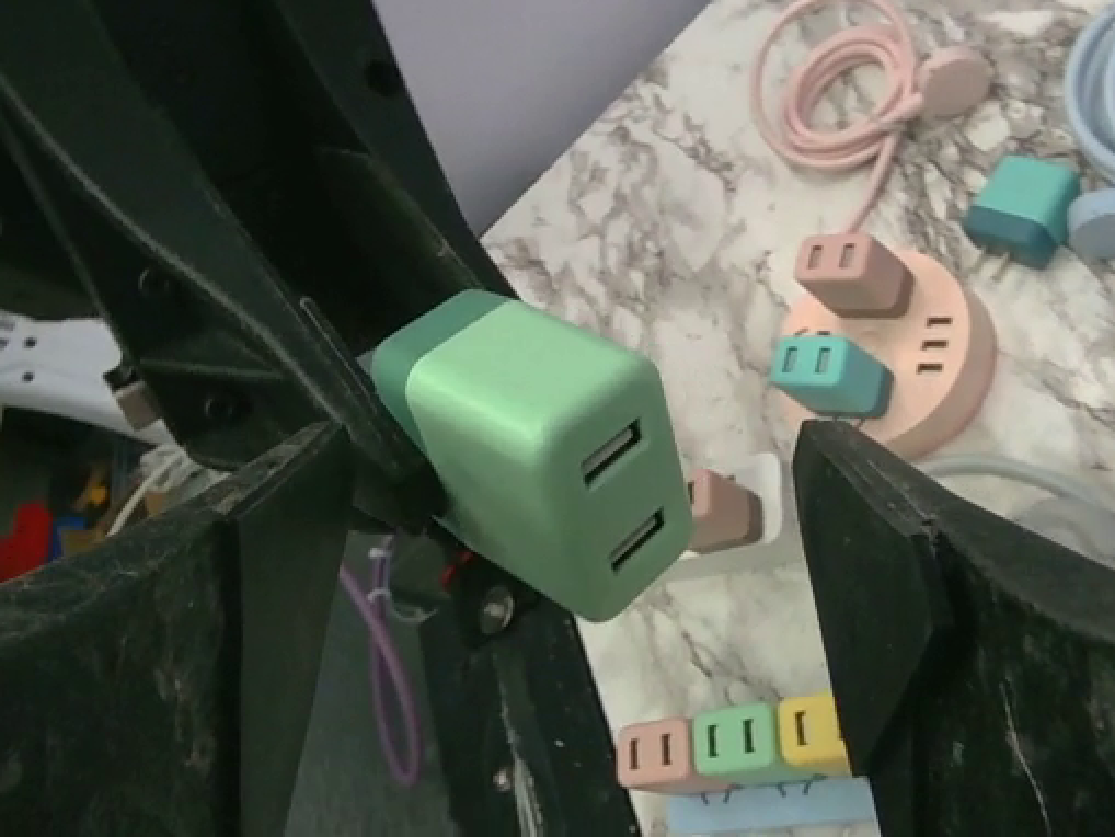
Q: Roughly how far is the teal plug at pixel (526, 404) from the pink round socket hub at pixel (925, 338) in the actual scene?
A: 362 mm
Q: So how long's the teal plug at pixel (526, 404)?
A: 55 mm
